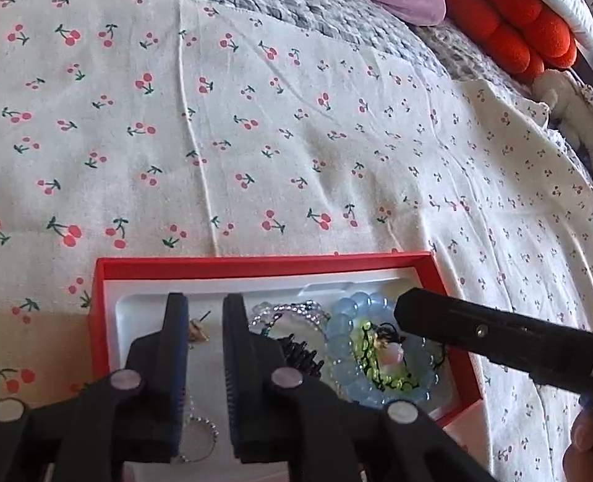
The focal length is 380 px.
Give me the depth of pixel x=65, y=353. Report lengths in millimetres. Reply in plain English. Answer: The distance between the lens and pixel x=65, y=353 is 133 mm.
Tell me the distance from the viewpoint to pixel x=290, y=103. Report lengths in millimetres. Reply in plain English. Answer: In this image, the depth of pixel x=290, y=103 is roughly 296 mm.
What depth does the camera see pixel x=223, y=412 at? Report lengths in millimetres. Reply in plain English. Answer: Pixel x=223, y=412 appears at a camera distance of 129 mm.
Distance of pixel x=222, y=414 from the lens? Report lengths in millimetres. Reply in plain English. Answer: The distance between the lens and pixel x=222, y=414 is 129 mm.
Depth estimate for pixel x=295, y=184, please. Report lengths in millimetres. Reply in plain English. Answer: Pixel x=295, y=184 is at a depth of 250 mm.
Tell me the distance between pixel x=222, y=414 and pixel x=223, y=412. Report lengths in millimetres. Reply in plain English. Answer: Taking depth into account, pixel x=222, y=414 and pixel x=223, y=412 are 1 mm apart.
